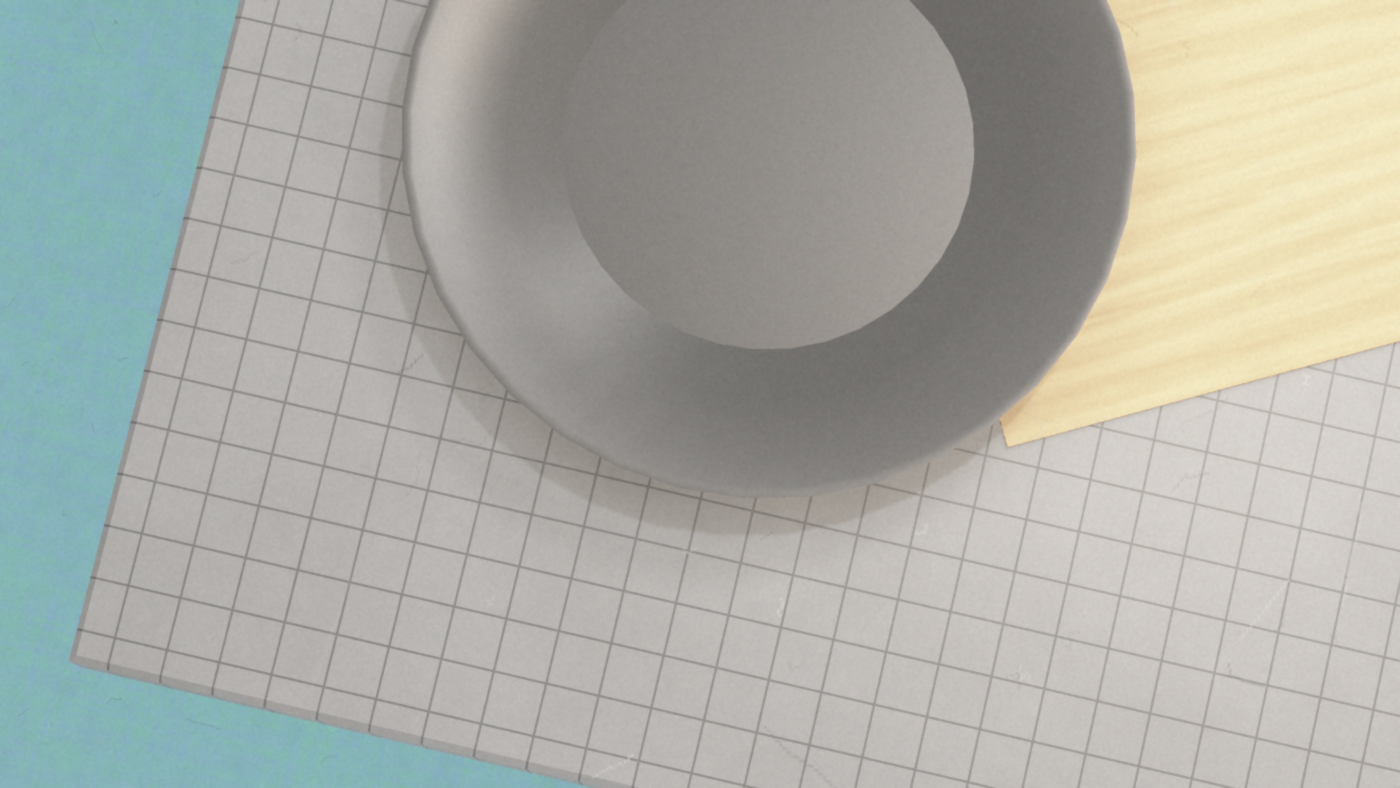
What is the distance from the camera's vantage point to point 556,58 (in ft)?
3.315

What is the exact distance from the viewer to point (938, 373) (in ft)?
3.249

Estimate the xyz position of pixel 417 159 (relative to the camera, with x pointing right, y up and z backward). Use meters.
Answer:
(-0.075, 0.063, -0.993)

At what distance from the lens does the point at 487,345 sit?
986 mm

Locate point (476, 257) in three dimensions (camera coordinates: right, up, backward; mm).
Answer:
(-60, 36, -993)

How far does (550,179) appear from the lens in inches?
39.62

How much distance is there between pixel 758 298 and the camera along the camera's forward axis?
39.48 inches

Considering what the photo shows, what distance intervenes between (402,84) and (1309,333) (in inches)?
10.07

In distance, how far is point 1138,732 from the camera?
3.249 feet

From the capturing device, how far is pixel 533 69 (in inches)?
39.68

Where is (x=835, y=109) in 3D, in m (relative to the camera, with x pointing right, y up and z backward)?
(0.037, 0.077, -1.010)

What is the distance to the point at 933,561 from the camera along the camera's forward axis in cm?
99.7

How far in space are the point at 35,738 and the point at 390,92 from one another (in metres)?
0.861

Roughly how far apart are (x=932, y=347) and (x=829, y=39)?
0.296 ft

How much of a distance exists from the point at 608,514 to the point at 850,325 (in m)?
0.083

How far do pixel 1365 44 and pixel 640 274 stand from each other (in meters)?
0.208

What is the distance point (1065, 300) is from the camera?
3.241 ft

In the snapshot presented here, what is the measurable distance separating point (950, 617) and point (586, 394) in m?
0.114
